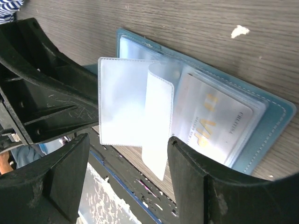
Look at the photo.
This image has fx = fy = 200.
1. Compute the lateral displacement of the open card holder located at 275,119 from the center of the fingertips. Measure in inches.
3.4 inches right
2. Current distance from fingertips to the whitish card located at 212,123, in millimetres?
Approximately 63 millimetres
